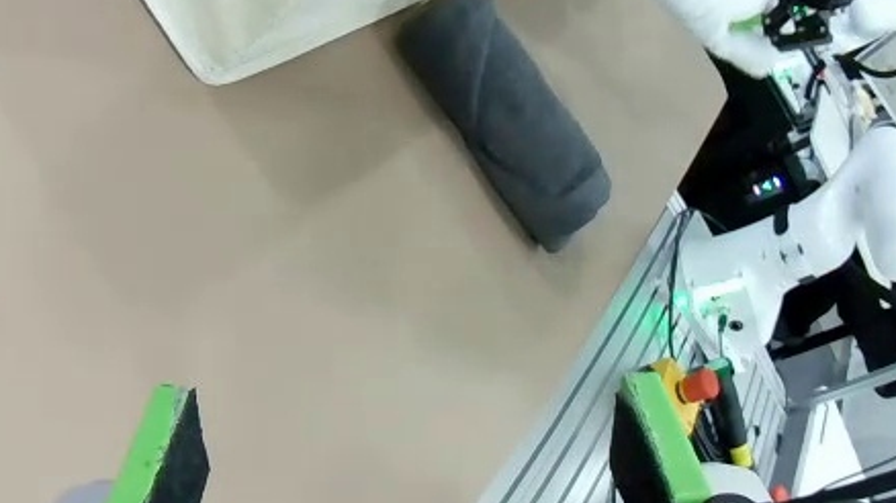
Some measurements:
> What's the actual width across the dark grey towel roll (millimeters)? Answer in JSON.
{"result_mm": 78}
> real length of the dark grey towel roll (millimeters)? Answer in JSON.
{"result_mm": 203}
